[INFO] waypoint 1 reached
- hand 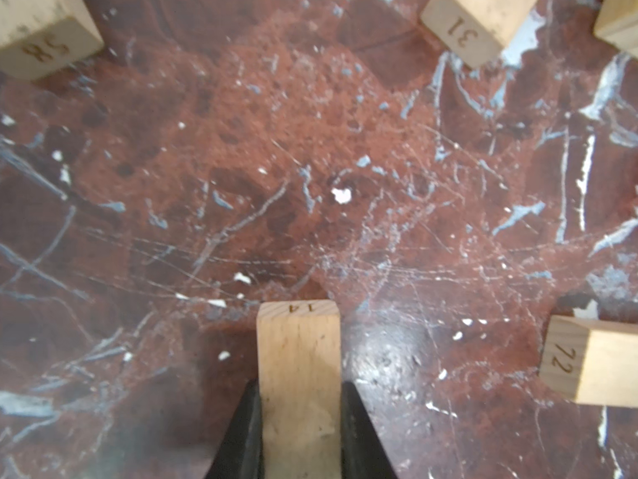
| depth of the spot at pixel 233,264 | 9 cm |
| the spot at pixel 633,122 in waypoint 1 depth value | 11 cm |
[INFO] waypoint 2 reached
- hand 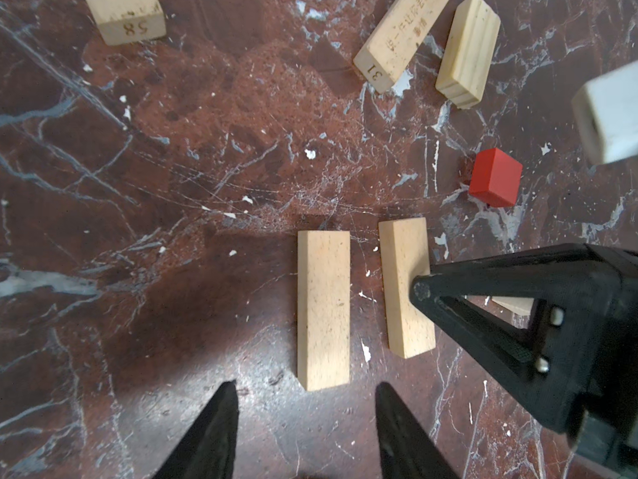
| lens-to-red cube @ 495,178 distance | 20 cm |
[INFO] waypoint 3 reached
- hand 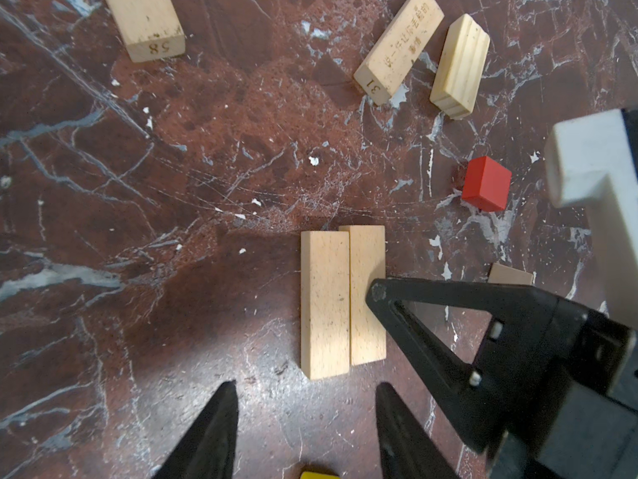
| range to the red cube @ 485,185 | 21 cm |
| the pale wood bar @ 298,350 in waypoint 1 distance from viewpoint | 8 cm |
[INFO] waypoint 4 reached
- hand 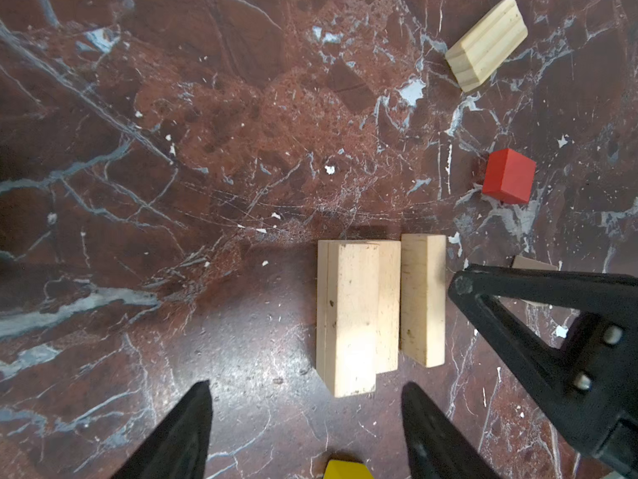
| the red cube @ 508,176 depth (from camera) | 21 cm |
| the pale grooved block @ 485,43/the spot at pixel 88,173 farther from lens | the pale grooved block @ 485,43 |
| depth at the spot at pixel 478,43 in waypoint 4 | 19 cm |
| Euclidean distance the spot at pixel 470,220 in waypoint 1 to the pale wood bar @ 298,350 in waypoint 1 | 7 cm |
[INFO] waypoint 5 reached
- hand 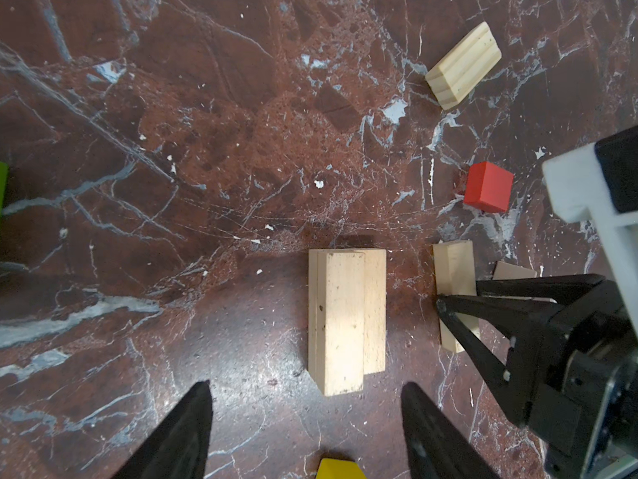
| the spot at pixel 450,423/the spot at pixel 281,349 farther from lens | the spot at pixel 281,349 |
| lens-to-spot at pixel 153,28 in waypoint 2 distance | 12 cm |
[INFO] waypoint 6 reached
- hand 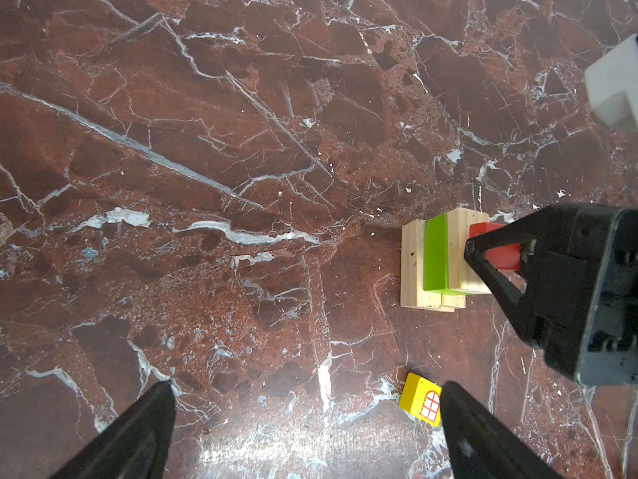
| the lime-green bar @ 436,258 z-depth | 24 cm |
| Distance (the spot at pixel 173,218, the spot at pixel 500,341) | 34 cm |
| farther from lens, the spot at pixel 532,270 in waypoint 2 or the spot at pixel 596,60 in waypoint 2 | the spot at pixel 596,60 in waypoint 2 |
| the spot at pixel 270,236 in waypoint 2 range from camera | 15 cm |
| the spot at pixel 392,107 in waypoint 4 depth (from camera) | 19 cm |
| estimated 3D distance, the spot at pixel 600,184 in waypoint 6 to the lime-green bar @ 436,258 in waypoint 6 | 33 cm |
